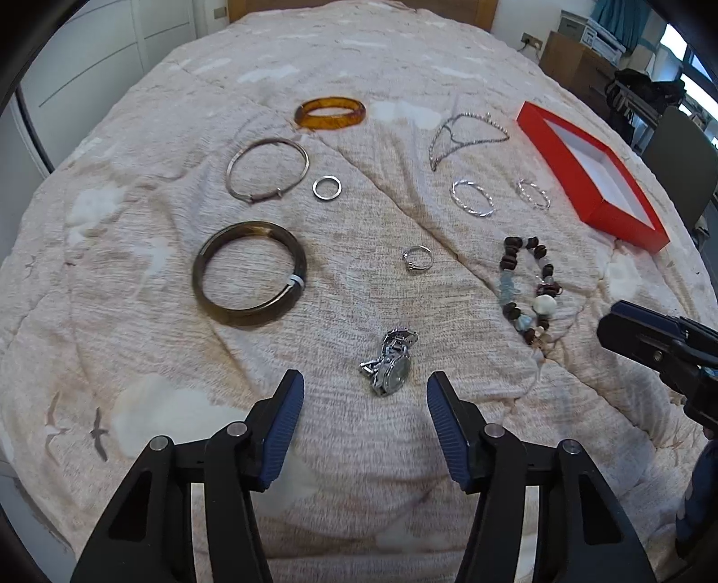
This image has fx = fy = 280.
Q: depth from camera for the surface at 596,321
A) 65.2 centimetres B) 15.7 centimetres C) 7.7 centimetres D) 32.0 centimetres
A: B) 15.7 centimetres
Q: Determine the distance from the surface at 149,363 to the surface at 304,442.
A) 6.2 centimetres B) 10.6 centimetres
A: B) 10.6 centimetres
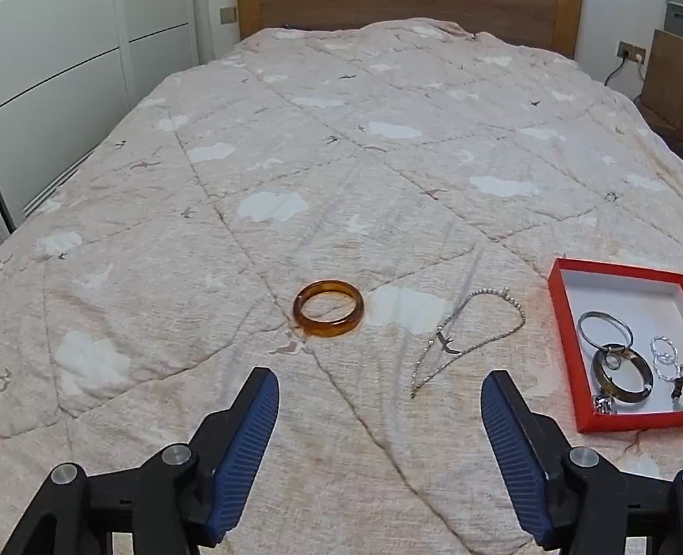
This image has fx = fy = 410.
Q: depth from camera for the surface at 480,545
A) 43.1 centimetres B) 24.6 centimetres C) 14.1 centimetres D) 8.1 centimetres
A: B) 24.6 centimetres
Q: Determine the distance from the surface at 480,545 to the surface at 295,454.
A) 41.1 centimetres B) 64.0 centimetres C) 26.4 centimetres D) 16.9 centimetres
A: D) 16.9 centimetres
